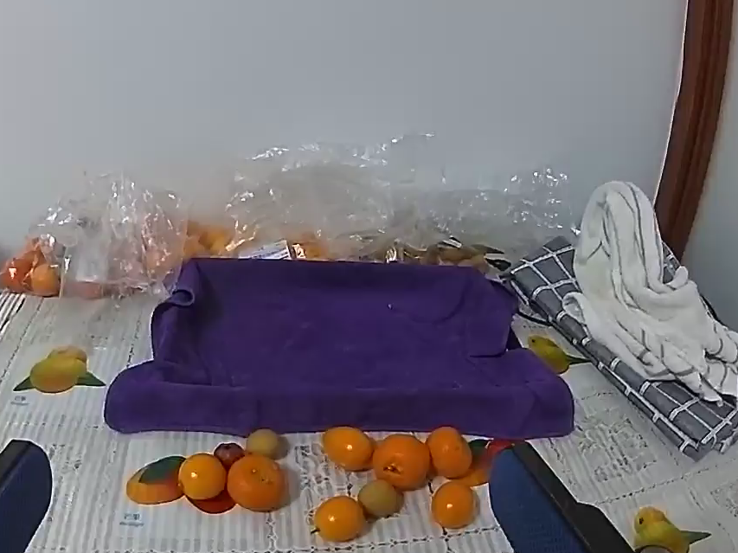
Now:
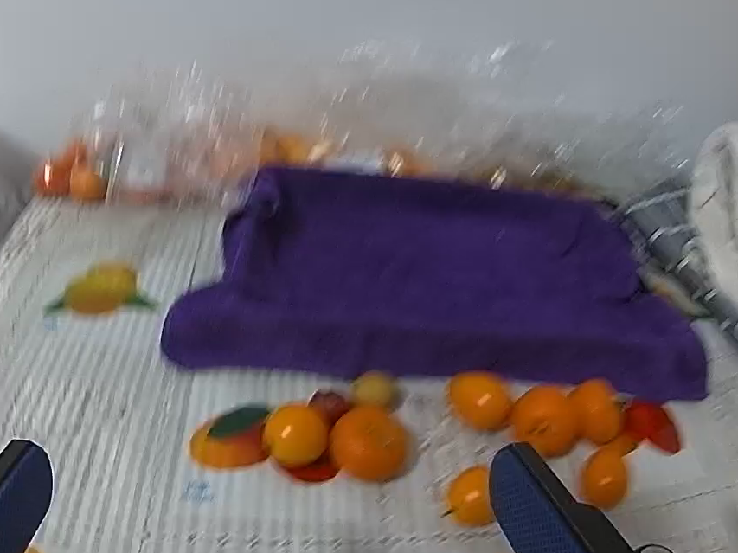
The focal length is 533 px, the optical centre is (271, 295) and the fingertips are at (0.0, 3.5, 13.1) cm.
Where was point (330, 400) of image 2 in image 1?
[228, 451]
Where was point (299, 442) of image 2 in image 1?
[203, 482]
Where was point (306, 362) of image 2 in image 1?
[215, 423]
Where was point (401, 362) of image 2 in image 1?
[289, 419]
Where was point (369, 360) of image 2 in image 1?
[262, 419]
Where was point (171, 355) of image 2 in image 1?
[112, 422]
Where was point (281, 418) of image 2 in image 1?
[190, 465]
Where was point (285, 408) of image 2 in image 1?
[193, 458]
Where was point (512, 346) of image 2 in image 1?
[383, 401]
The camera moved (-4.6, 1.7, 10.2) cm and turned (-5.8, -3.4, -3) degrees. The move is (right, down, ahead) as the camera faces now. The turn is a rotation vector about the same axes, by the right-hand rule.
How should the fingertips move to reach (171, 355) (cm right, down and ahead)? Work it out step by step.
In image 1: (112, 422)
Lens distortion: too large to triangulate
Estimated depth ~ 32.6 cm
Right of the camera = (x - centre x) * depth / focal length = (171 - 271) * 32.6 / 533 = -6.1 cm
Down from the camera = (y - centre y) * depth / focal length = (355 - 295) * 32.6 / 533 = 3.7 cm
From the fingertips = (right, down, depth) - fingertips = (-6.1, 3.7, 32.6) - (0.0, 3.5, 13.1) = (-6.1, 0.2, 19.5) cm
Would closing now pinch that exact spot? no
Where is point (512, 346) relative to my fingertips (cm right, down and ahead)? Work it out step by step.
In image 1: (383, 401)
Lens distortion: too large to triangulate
Estimated depth ~ 30.9 cm
Right of the camera ~ 15.1 cm
Down from the camera ~ 3.2 cm
From the fingertips = (right, down, depth) - fingertips = (15.1, 3.2, 30.9) - (0.0, 3.5, 13.1) = (15.1, -0.3, 17.8) cm
Would closing now pinch that exact spot? no
